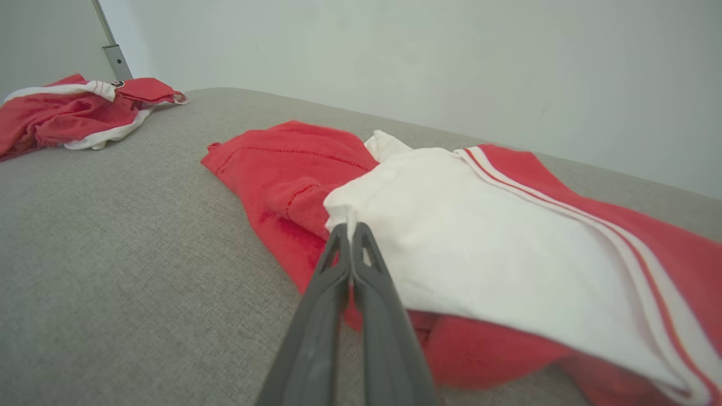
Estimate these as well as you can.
Weighing point [453, 186] against point [113, 42] for camera distance, the nearer is point [453, 186].
The real-world distance between point [220, 114] and point [282, 161] is approximately 21.9 cm.
Relative to point [220, 114], point [379, 114] is further back by 21.0 cm.
The depth of point [201, 120] is 31.9 cm.
The distance between the lens and point [282, 161] is 18.0 cm.
In camera coordinates, point [238, 107] has a depth of 35.5 cm.
A straight line from point [238, 107] to point [379, 114] would be 28.0 cm long.
The actual distance between point [201, 120] and point [453, 186] is close to 30.9 cm.
